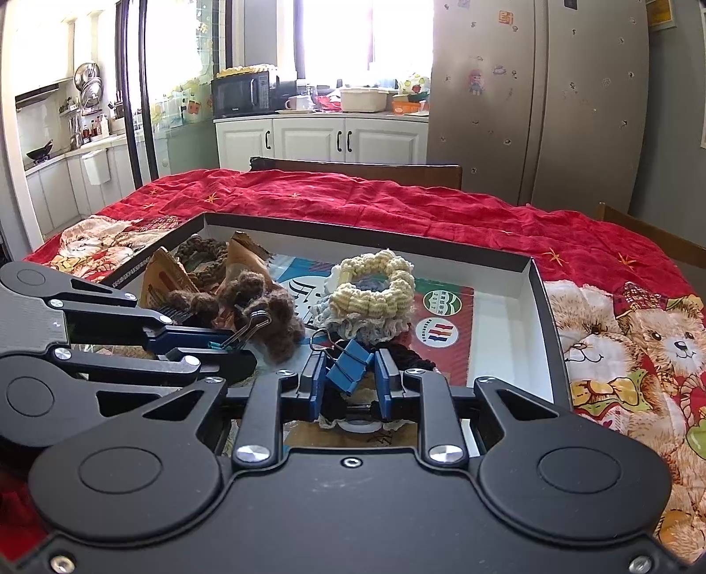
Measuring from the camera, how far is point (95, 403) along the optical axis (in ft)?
0.25

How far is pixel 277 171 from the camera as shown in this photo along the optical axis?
535mm

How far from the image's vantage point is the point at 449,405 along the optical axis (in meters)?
0.07

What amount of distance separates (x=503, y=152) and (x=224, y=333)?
1236 millimetres

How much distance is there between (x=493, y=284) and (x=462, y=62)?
3.665 ft

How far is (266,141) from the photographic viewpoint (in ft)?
5.85

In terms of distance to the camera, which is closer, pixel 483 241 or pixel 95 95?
pixel 483 241

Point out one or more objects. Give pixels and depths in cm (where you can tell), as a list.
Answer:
- cream crocheted hair tie (372, 289)
- red cloth (397, 199): 44.8 cm
- blue clip (347, 363): 13.6 cm

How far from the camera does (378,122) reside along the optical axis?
5.047 ft

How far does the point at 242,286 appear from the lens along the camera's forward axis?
194mm

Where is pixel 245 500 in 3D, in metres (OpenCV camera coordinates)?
(-0.017, 0.036, 0.043)

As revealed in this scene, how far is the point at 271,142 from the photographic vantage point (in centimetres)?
178.0

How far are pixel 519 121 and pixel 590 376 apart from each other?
115.7 cm

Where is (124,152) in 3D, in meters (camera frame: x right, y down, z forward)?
(-1.746, -0.963, 1.959)

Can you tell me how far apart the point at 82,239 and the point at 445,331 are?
1.661ft

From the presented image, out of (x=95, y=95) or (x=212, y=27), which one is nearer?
(x=212, y=27)

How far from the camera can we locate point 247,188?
0.49 m

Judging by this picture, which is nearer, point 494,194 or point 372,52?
point 494,194
